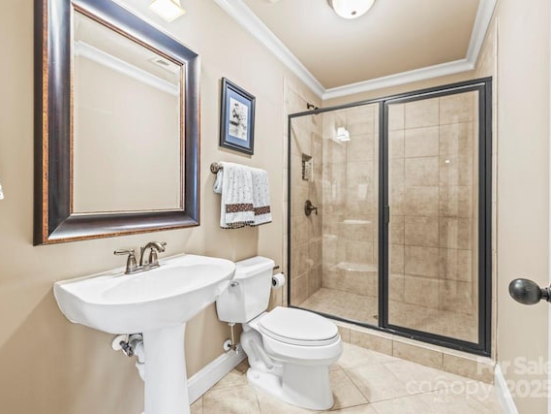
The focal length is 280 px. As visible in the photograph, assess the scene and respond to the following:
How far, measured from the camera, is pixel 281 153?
7.76 feet

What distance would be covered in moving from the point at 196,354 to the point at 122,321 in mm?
889

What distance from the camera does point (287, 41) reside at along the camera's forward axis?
219cm

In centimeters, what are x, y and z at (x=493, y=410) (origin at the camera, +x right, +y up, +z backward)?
(115, -108, -150)

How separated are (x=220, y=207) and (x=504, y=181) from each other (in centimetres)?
160

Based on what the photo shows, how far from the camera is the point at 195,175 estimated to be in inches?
58.9

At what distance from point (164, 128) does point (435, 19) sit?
78.8 inches

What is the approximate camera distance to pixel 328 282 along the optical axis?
2.83 m

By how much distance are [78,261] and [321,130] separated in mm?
2213

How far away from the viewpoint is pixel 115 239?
45.1 inches

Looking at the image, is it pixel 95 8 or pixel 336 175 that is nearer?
pixel 95 8

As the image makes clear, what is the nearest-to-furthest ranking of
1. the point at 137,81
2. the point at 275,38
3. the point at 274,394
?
the point at 137,81 < the point at 274,394 < the point at 275,38

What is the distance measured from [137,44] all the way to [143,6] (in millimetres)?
185

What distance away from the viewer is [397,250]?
230cm

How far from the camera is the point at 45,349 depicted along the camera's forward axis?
3.07 ft

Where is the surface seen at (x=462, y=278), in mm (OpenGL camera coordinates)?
(1431, -549, -2163)

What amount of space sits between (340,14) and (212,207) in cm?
149

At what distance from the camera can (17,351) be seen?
87 centimetres

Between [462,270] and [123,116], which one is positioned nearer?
[123,116]

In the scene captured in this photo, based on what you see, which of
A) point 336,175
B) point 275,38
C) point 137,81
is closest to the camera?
point 137,81

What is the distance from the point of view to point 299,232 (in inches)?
102

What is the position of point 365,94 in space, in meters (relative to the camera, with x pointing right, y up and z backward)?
(0.98, 1.22, -3.04)

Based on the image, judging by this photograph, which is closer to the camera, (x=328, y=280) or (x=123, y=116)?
(x=123, y=116)
